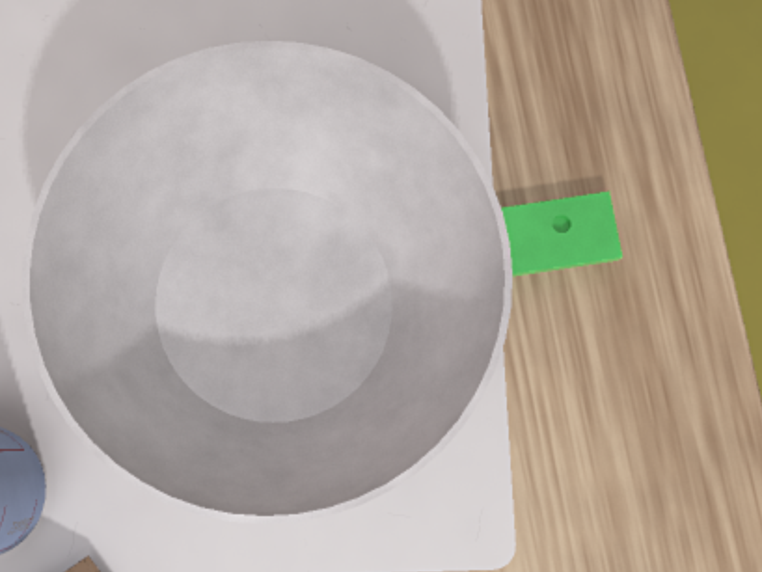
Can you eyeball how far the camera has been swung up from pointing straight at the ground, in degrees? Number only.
11
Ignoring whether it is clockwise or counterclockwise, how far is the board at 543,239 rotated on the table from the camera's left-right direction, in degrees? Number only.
10
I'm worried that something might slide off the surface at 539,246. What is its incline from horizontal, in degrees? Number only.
0
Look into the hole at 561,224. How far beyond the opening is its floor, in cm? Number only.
0.5
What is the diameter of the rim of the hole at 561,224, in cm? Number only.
1.1
